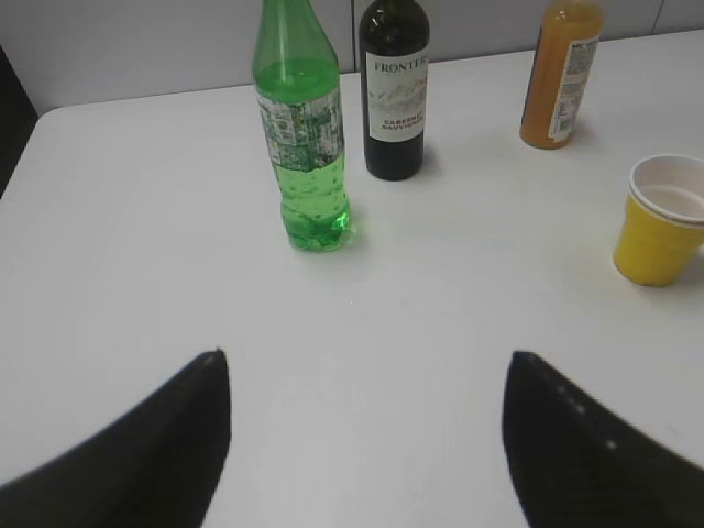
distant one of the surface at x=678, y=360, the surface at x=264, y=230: The surface at x=264, y=230.
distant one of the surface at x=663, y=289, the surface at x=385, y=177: The surface at x=385, y=177.
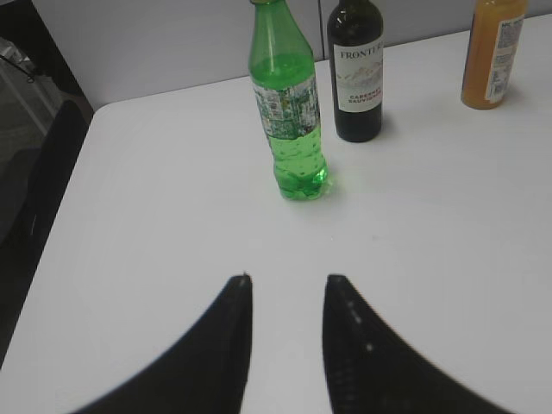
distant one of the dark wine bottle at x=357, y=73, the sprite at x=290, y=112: The dark wine bottle.
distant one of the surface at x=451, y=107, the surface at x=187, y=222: The surface at x=451, y=107.
